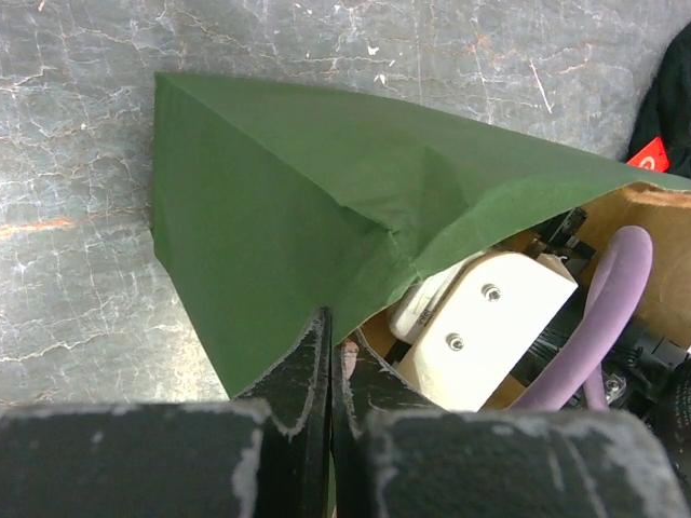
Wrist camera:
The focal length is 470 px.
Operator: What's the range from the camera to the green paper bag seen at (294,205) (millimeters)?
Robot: 147 mm
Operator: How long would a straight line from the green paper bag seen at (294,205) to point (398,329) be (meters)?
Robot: 0.052 m
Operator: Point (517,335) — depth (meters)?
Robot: 0.149 m
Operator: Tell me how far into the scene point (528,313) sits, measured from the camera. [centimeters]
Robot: 14.7 cm
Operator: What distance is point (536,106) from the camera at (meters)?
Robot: 0.528 m
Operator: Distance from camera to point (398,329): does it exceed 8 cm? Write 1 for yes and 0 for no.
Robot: 1
